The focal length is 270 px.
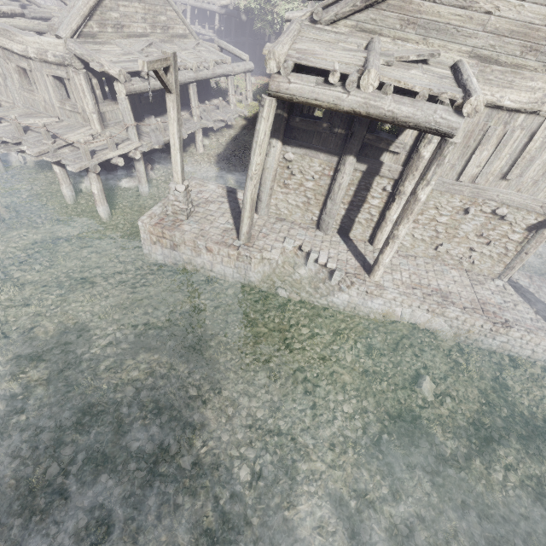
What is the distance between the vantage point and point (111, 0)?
11.5 m

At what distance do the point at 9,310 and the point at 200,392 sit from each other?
6434mm

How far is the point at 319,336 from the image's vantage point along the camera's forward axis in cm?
876

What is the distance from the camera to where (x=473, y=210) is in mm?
9227

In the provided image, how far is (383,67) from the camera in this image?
257 inches

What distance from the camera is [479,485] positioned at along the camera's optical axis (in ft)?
20.7

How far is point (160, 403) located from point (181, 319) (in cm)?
254

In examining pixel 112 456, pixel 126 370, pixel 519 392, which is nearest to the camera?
pixel 112 456

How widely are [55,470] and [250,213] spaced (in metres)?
7.75

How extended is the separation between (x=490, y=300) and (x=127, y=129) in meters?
15.7

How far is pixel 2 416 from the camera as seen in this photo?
6152 mm

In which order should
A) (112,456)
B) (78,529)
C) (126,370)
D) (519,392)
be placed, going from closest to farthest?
1. (78,529)
2. (112,456)
3. (126,370)
4. (519,392)

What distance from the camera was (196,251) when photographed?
9648 millimetres

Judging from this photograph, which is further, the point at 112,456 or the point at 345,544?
the point at 112,456

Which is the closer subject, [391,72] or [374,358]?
[391,72]

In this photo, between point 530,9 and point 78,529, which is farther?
point 530,9

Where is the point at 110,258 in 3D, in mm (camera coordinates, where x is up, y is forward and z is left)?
(563, 10289, 6125)

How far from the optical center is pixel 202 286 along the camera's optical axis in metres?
9.75

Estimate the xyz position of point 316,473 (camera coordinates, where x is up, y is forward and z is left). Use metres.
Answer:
(-4.47, 6.07, -0.98)

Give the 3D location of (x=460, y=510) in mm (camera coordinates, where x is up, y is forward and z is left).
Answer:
(-5150, 5918, -4059)

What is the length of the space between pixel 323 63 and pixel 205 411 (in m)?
8.78

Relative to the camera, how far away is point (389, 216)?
9.77 metres

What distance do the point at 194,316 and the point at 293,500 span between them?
213 inches
